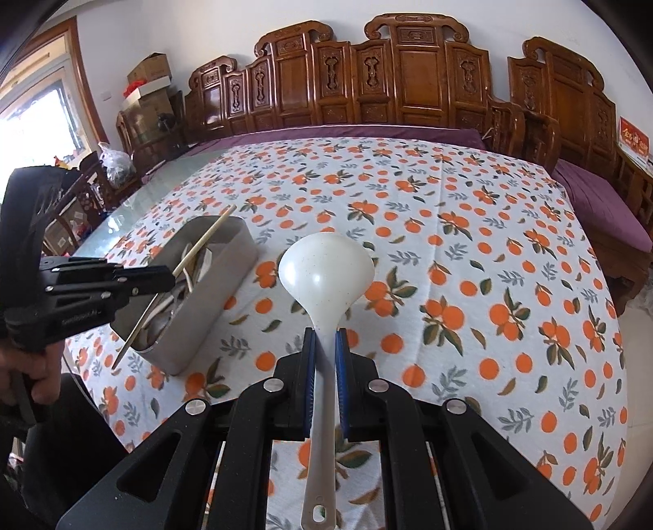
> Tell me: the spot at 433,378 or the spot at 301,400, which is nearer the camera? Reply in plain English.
Of the two, the spot at 433,378 and the spot at 301,400, the one nearest the camera is the spot at 301,400.
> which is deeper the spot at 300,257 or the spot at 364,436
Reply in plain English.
Between the spot at 300,257 and the spot at 364,436, the object deeper in the scene is the spot at 300,257.
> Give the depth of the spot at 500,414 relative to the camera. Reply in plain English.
The spot at 500,414 sits 14.9 centimetres from the camera.
